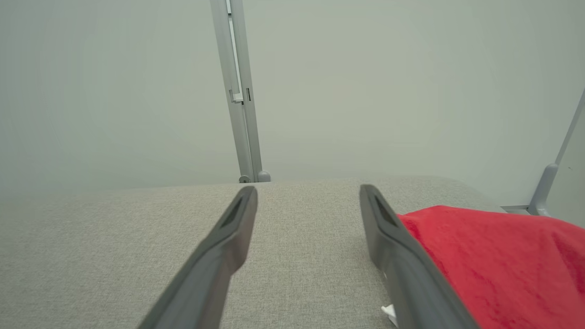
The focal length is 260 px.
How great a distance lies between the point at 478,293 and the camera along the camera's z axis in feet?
0.688

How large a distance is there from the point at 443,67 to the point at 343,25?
0.294 m

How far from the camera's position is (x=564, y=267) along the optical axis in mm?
207

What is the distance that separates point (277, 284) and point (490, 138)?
0.816 m

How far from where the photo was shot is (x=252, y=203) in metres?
0.104

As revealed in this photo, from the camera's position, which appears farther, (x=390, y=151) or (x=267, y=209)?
(x=390, y=151)

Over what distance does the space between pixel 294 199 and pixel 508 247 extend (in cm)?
29.4

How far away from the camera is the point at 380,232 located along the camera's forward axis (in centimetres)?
8.1

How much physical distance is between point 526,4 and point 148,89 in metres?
1.016

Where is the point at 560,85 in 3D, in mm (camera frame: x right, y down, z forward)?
(762, -225, 700)

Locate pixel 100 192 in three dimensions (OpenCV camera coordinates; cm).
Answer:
(-39.7, 5.8, 53.3)

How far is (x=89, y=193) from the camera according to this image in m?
0.527

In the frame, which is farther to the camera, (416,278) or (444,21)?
(444,21)

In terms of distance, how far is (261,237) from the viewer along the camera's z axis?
35.6cm

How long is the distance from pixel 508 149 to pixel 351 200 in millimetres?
676

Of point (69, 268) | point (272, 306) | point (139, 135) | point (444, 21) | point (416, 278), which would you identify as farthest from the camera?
point (139, 135)

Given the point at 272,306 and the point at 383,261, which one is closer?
the point at 383,261

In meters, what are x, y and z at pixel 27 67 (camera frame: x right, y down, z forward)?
(-0.742, -0.272, 0.709)

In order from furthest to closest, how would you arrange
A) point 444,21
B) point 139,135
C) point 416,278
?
1. point 139,135
2. point 444,21
3. point 416,278

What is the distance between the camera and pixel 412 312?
5.9cm

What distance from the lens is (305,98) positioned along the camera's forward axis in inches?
29.23

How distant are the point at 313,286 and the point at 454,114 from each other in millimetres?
704

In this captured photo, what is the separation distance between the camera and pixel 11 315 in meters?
0.264
